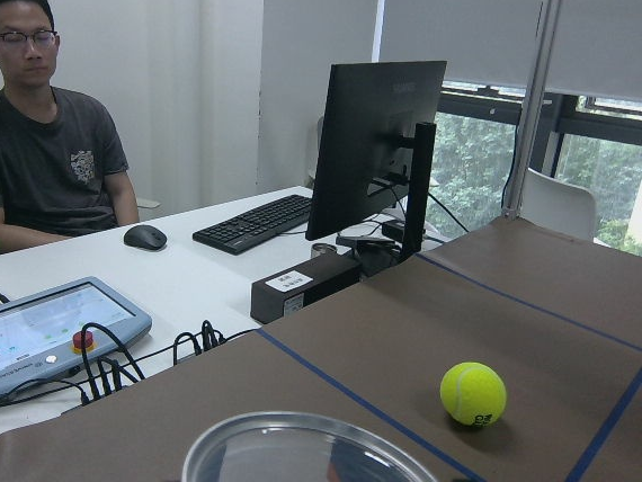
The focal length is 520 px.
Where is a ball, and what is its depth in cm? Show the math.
Pixel: (473, 392)
Edges: (473, 362), (473, 425)
Size in pixels = 425 − 362 = 63 px
True size ≈ 6.5 cm
Distance from the camera = focal length × true size ÷ size in pixels = 520 × 6.5 ÷ 63 = 53.7 cm
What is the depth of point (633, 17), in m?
1.93
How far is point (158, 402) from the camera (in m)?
0.58
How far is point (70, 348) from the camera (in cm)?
78.8
